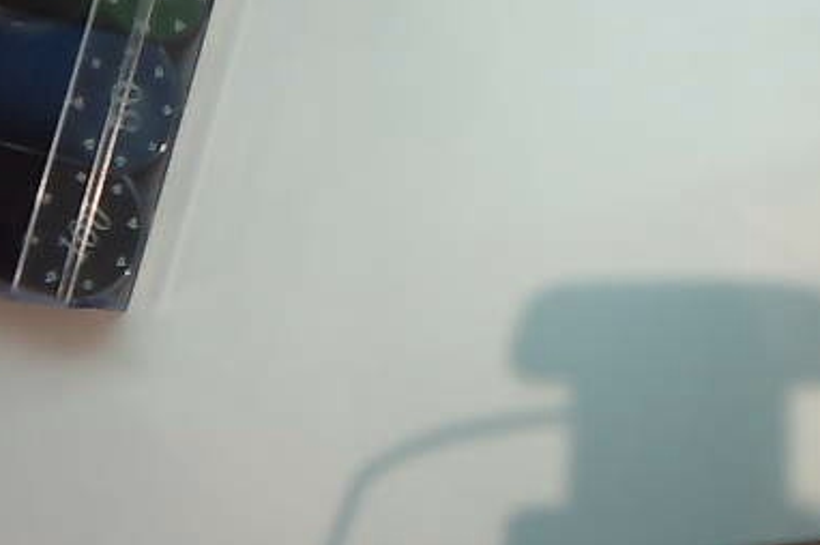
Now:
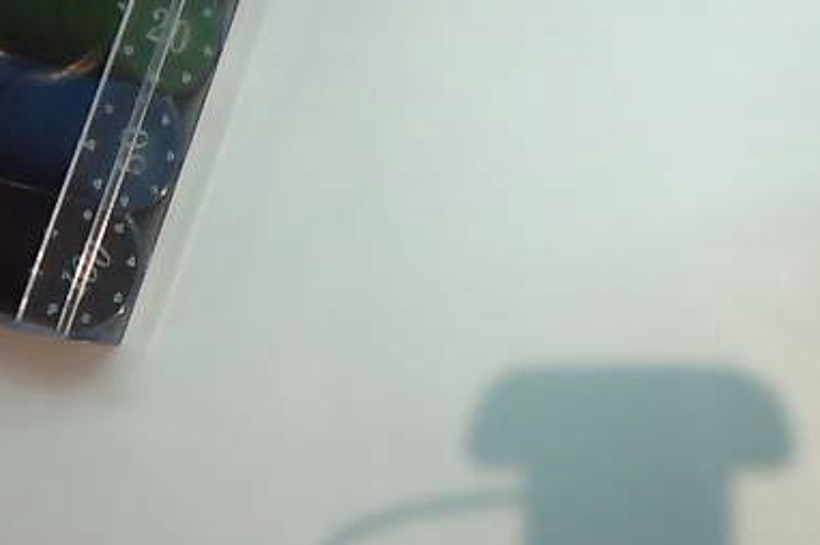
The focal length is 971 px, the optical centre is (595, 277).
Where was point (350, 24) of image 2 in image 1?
out of view
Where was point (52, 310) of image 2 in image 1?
[51, 277]
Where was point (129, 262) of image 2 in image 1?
[130, 224]
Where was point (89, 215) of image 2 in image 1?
[82, 177]
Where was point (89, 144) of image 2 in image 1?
[76, 102]
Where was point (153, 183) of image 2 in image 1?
[150, 139]
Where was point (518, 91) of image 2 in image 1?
[534, 25]
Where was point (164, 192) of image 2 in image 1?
[163, 148]
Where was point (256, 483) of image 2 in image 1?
[272, 456]
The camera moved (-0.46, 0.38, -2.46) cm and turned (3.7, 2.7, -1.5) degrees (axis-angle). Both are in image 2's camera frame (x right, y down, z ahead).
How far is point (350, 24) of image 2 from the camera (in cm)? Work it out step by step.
Same point in image 1: out of view, so can't triangulate
Depth by eye: about 32.0 cm
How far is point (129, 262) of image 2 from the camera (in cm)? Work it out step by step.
Same point in image 1: (130, 224)
Lens distortion: small
Corrected for the turn = (130, 224) rotated by (-3.7, -2.7, 1.5) degrees = (74, 273)
Shift in x = 74 - 129 = -55 px
Pixels from centre = 74 - 595 = -521 px
Depth = (focal length * move right - pixels from centre * move ahead) / shift = (971 * (-0.46) - (-521) * (-2.46)) / (-55) = (-446.66 - 1281.66) / (-55) = -1728.32 / (-55) = 31.4 cm
